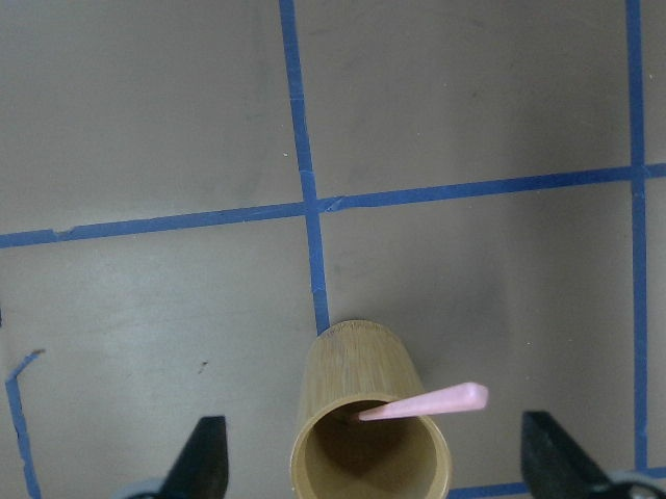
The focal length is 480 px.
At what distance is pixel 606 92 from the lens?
1.114ft

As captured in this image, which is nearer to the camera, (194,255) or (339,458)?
(339,458)

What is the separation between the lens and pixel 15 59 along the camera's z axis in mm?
338

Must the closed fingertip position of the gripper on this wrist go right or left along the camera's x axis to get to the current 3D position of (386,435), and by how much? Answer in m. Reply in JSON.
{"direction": "right", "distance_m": 0.024}

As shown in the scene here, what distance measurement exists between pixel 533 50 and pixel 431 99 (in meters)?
0.077

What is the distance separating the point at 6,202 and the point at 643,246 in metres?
0.468

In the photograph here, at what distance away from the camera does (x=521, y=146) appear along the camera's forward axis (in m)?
0.345

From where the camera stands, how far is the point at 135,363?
0.369 metres

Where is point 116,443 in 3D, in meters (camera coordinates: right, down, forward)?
(-0.172, 0.152, 0.379)

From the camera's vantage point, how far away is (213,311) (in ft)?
1.192

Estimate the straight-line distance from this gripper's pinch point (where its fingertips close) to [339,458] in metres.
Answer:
0.172

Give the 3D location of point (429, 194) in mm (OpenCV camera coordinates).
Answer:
(68, -40, 350)

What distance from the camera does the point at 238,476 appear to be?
1.257 feet

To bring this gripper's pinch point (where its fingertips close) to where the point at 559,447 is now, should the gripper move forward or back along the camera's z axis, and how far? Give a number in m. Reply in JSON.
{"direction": "back", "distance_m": 0.038}

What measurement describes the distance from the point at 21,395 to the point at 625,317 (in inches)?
18.37

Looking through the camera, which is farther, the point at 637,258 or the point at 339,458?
the point at 637,258

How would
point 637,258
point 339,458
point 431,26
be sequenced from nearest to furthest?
point 339,458
point 431,26
point 637,258

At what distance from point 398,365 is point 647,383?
0.221 metres

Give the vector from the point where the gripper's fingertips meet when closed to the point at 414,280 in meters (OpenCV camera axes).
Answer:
(0.047, -0.035, 0.199)

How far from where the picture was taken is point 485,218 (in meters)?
0.353

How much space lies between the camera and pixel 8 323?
1.199 feet

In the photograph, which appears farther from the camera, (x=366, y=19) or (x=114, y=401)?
(x=114, y=401)

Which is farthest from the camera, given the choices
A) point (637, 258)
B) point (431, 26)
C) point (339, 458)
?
point (637, 258)

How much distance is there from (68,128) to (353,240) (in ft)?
0.719

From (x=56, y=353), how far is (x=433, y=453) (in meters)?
0.289

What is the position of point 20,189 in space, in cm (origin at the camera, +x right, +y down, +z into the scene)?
(-22.9, -4.4, 35.1)

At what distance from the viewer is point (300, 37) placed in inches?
13.19
